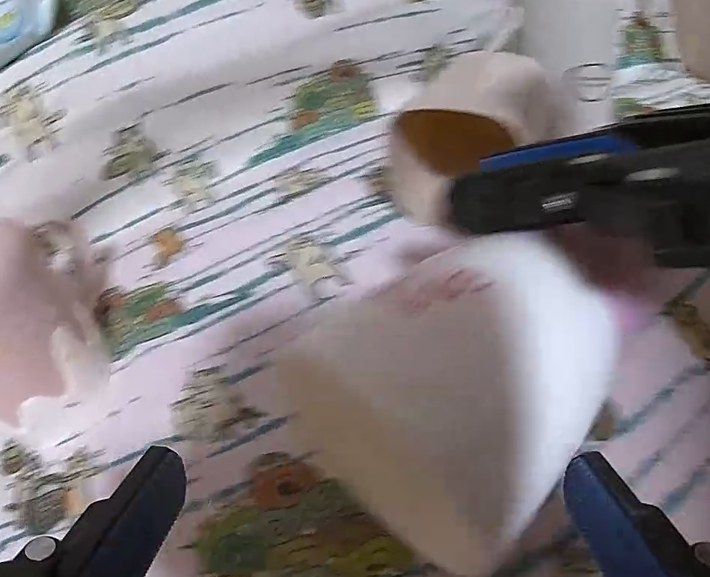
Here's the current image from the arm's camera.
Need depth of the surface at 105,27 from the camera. 21.2 cm
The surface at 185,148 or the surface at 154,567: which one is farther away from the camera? The surface at 185,148
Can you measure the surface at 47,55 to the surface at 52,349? 17.7 cm
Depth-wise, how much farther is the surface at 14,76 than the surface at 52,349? 2.6 cm
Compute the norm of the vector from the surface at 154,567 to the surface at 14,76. 27.2 cm
